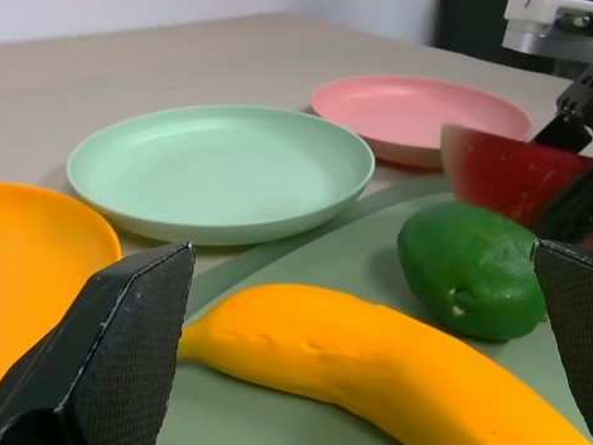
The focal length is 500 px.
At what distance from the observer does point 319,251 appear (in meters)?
0.28

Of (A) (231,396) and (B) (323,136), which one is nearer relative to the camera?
(A) (231,396)

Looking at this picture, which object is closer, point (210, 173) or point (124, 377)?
point (124, 377)

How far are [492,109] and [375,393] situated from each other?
0.38 m

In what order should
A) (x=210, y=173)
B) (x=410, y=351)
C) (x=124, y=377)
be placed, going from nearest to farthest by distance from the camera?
(x=124, y=377)
(x=410, y=351)
(x=210, y=173)

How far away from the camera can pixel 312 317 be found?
187 mm

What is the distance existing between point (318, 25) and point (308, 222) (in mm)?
685

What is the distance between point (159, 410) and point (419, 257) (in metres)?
0.16

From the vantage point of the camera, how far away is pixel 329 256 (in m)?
0.28

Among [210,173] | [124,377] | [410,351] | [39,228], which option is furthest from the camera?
[210,173]

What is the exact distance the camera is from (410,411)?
16.1 centimetres

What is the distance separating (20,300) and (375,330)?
6.63 inches

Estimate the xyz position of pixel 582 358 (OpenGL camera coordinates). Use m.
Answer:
(0.048, -0.023, -0.082)

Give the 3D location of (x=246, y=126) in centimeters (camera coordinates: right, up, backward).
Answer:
(-4.2, 8.1, -42.3)

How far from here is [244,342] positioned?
0.622 ft

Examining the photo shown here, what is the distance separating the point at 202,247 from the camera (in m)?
0.28

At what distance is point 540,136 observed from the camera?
27.7 cm

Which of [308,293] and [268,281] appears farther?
[268,281]

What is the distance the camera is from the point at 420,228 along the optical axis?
23.3 cm

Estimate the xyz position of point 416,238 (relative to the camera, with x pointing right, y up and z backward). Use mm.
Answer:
(56, -8, -230)

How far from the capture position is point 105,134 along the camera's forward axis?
0.38 meters

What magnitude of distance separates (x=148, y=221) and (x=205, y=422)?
12.4 cm
